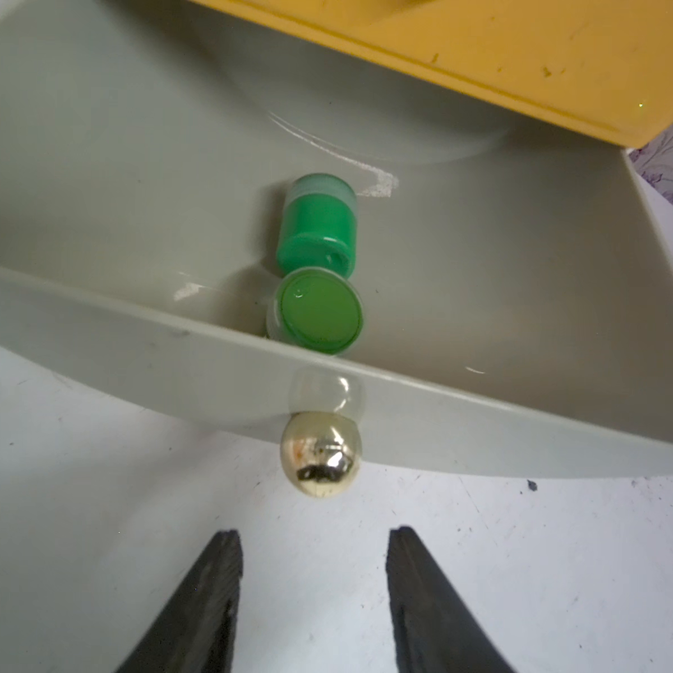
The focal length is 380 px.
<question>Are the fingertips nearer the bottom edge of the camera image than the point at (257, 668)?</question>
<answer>no</answer>
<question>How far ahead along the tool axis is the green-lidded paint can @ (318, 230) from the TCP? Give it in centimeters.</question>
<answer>8.8cm</answer>
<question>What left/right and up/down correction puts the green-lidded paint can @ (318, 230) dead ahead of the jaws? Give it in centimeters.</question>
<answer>0.1cm to the right, 5.4cm up</answer>
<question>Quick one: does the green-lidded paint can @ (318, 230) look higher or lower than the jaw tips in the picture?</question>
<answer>higher</answer>
